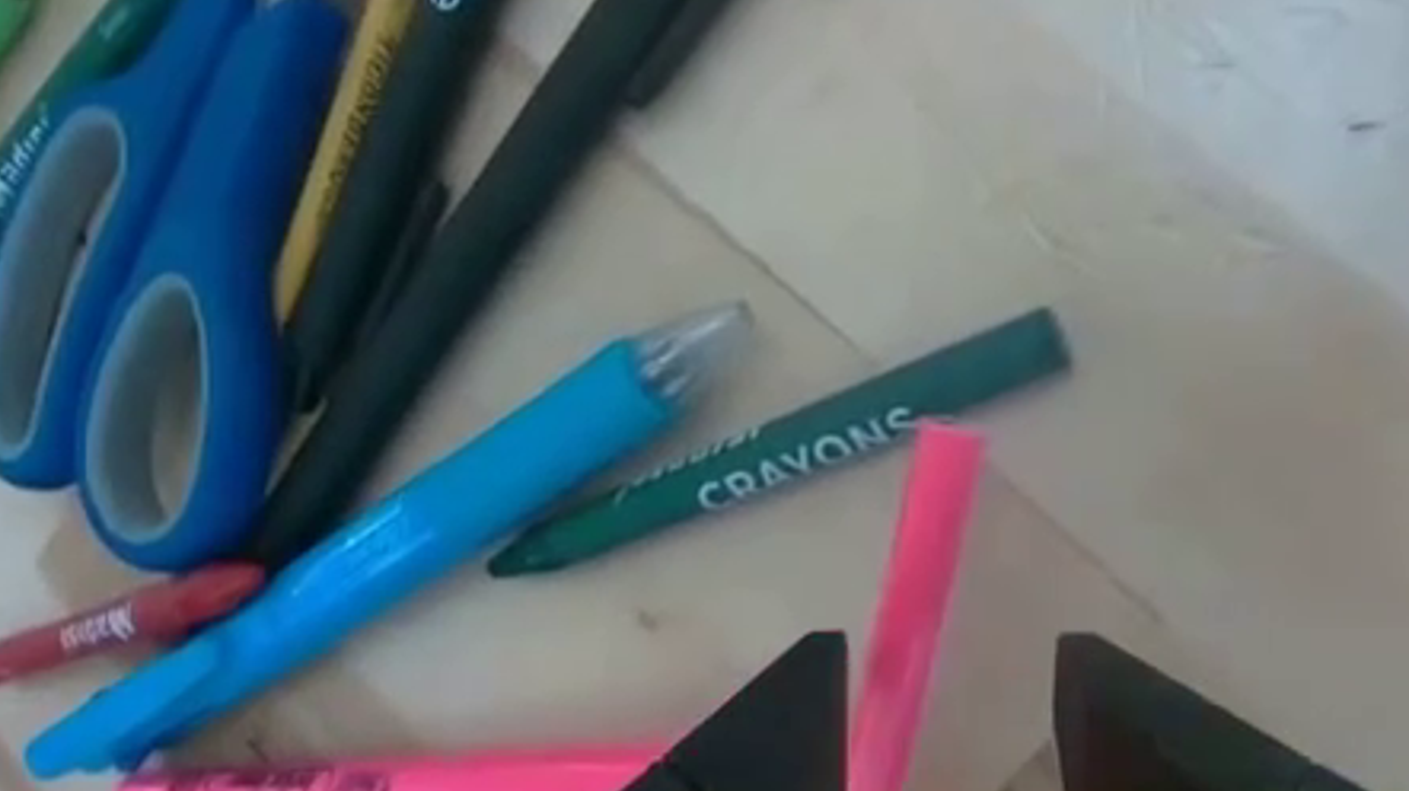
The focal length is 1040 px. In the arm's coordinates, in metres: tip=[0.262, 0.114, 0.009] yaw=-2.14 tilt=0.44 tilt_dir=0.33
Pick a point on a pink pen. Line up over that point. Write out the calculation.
Pink pen: at (910, 617)
Where the gripper would land: (999, 628)
Error right in the image ≈ -0.009 m
Error up in the image ≈ 0.003 m
Image right, in the arm's axes = (cos(yaw), sin(yaw)) = (cos(-2.14), sin(-2.14)) = (-0.539, -0.842)
Image up, in the arm's axes = (-sin(yaw), cos(yaw)) = (0.842, -0.539)
Move = error right * image right + error up * image up = -0.009 * (-0.539, -0.842) + 0.003 * (0.842, -0.539) = (0.007, 0.006) m
Target = tip + move = (0.262, 0.114) + (0.007, 0.006) = (0.269, 0.120) m
Length of the move = sqrt(0.007^2 + 0.006^2) = 0.009 m
Lined up already (within 0.02 m)? 0.009 < 0.02, so yes
